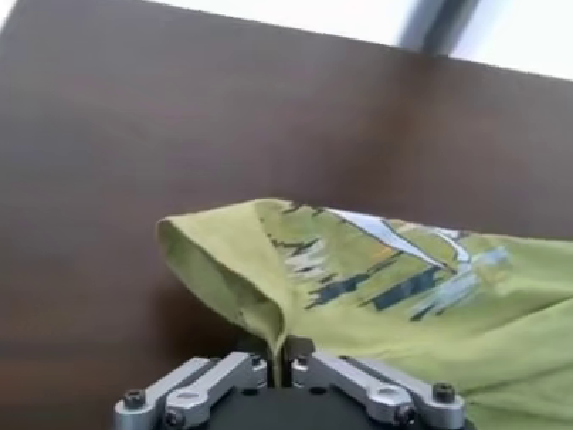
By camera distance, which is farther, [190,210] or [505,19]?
[505,19]

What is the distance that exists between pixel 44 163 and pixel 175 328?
0.152 meters

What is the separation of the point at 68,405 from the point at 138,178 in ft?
0.524

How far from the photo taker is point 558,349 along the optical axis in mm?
284

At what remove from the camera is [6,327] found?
232 mm

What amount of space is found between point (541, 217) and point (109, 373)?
0.361 metres

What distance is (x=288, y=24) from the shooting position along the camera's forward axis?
0.693 m

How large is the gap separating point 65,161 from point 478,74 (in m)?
0.453

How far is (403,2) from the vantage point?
0.708m

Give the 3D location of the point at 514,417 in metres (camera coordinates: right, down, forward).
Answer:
(0.131, 0.117, 0.272)

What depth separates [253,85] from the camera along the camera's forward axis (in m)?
0.430

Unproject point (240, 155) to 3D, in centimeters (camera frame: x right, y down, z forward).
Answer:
(-3.7, -4.6, 36.5)

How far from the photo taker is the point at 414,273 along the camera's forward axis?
11.72 inches

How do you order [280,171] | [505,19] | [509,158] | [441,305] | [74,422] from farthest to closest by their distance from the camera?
[505,19] → [509,158] → [280,171] → [441,305] → [74,422]

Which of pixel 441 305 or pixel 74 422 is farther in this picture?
pixel 441 305

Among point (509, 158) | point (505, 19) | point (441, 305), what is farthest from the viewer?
point (505, 19)

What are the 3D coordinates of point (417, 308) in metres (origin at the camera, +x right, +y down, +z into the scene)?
(0.080, 0.057, 0.289)

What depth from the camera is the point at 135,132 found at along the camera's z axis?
1.158ft

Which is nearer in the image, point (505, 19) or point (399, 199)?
point (399, 199)

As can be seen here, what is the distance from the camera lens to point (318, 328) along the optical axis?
10.73 inches

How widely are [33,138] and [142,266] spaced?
13.4cm

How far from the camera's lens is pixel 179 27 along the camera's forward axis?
0.466 m

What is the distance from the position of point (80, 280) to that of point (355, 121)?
0.277 m
